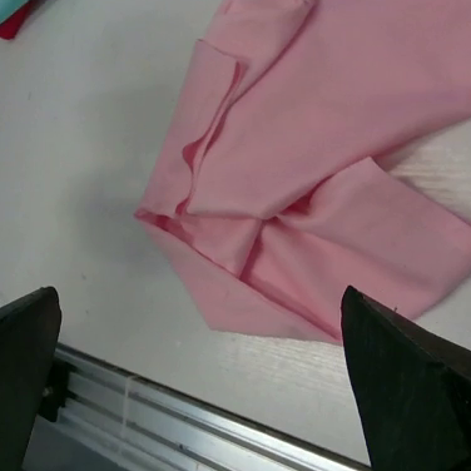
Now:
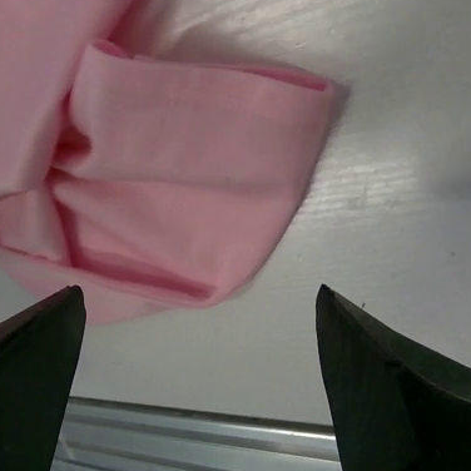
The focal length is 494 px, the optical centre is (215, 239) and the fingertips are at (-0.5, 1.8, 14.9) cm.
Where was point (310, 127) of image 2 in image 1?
[469, 259]
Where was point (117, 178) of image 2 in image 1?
[327, 237]
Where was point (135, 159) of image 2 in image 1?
[351, 231]
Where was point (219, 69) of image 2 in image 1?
[435, 204]
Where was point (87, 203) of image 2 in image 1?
[281, 246]
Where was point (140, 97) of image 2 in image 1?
[382, 198]
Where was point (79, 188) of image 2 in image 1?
[282, 235]
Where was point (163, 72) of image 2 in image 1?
[404, 190]
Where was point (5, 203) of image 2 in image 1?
[212, 222]
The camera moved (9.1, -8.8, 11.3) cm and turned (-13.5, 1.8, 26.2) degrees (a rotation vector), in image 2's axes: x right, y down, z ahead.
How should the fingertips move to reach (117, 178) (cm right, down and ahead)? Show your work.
Match in image 1: (327, 237)
Lens distortion: small
With the camera's turn undone = (327, 237) rotated by (13.5, -1.8, -26.2) degrees = (276, 74)
Parallax in x = 276 - 117 = 159 px
Pixels from centre = 276 - 215 = 61 px
Depth = (focal length * move right - pixels from centre * move ahead) / parallax = (494 * 9.1 - 61 * 11.3) / 159 = (4495.4 - 689.3) / 159 = 3806.1 / 159 = 23.9 cm
Right of the camera = (x - centre x) * depth / focal length = (117 - 215) * 23.9 / 494 = -4.7 cm
Down from the camera = (y - centre y) * depth / focal length = (178 - 239) * 23.9 / 494 = -3.0 cm
From the fingertips = (right, down, depth) - fingertips = (-4.7, -3.0, 23.9) - (-0.5, 1.8, 14.9) = (-4.2, -4.8, 9.0) cm
Between the fingers? no
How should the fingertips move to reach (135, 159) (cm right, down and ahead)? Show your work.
Match in image 1: (351, 231)
Lens distortion: small
With the camera's turn undone = (351, 231) rotated by (13.5, -1.8, -26.2) degrees = (296, 57)
Parallax in x = 296 - 135 = 161 px
Pixels from centre = 296 - 215 = 81 px
Depth = (focal length * move right - pixels from centre * move ahead) / parallax = (494 * 9.1 - 81 * 11.3) / 161 = (4495.4 - 915.3) / 161 = 3580.1 / 161 = 22.2 cm
Right of the camera = (x - centre x) * depth / focal length = (135 - 215) * 22.2 / 494 = -3.6 cm
Down from the camera = (y - centre y) * depth / focal length = (159 - 239) * 22.2 / 494 = -3.6 cm
From the fingertips = (right, down, depth) - fingertips = (-3.6, -3.6, 22.2) - (-0.5, 1.8, 14.9) = (-3.1, -5.4, 7.3) cm
Between the fingers? no
